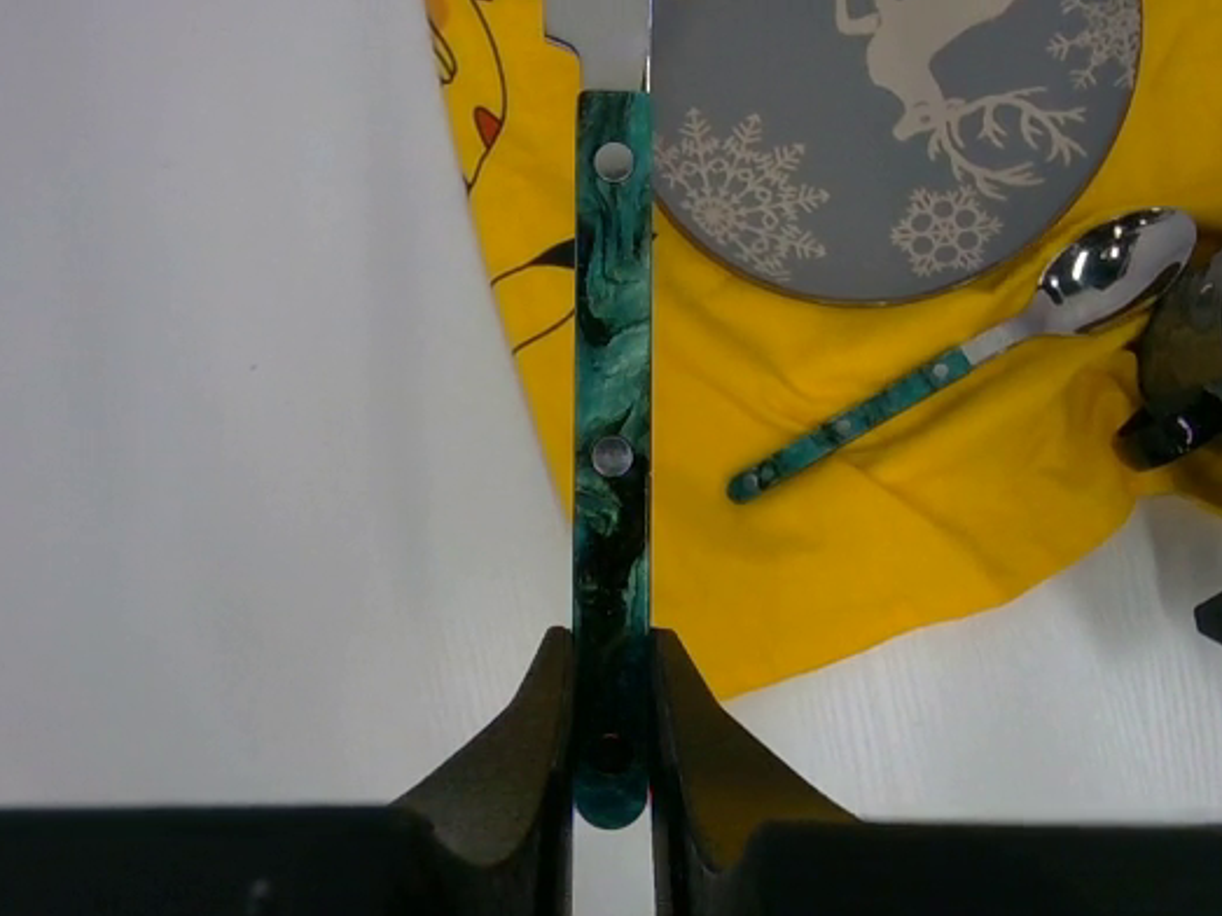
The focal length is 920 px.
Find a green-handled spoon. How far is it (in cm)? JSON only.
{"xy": [1127, 260], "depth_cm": 35.6}
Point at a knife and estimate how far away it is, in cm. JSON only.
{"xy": [613, 762], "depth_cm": 13.6}
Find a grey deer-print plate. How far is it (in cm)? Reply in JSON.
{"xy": [872, 139], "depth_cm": 38.8}
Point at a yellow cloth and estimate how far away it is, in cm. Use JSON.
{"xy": [982, 494], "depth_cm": 38.9}
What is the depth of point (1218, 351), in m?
0.31
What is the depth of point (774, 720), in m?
0.41
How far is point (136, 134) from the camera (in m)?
0.44
